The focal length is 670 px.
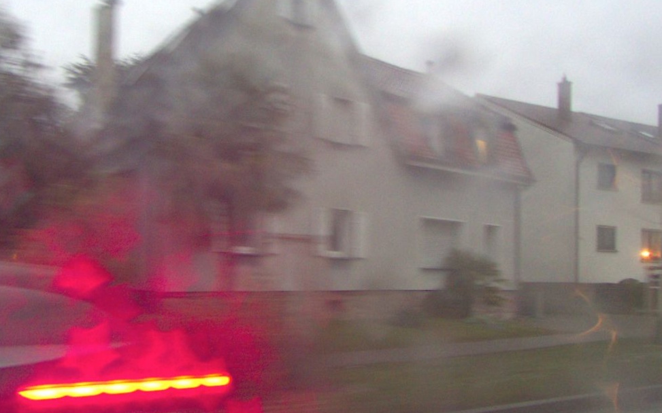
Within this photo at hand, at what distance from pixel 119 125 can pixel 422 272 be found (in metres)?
9.87

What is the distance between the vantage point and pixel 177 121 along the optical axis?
1327 cm

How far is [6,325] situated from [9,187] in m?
11.5

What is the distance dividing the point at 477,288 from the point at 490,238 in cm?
331

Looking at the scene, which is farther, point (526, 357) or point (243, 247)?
point (243, 247)

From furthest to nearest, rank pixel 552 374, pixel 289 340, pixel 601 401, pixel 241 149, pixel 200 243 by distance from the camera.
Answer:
pixel 200 243
pixel 241 149
pixel 552 374
pixel 601 401
pixel 289 340

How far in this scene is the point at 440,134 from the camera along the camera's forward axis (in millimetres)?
21880

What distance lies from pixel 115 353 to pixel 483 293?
18.7m

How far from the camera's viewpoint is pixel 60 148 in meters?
13.6

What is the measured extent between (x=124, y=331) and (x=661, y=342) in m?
13.2

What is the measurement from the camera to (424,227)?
831 inches

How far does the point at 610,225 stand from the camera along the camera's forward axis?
113ft

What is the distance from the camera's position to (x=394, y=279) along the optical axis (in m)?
19.6

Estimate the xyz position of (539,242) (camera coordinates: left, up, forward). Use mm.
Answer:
(-9573, -1682, 33593)

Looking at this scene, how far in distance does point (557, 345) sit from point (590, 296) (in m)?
19.8

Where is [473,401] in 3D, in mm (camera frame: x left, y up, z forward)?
(-1598, -2142, 7876)

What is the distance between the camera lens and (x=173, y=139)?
1343cm

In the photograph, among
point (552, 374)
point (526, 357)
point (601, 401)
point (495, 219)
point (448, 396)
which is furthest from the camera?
point (495, 219)

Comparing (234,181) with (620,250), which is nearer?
(234,181)

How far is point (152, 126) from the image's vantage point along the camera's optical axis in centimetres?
1455

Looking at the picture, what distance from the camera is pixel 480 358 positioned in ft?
36.7

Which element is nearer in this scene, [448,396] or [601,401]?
[448,396]

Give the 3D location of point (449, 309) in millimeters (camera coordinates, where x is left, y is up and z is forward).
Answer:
(-3417, -2966, 20595)
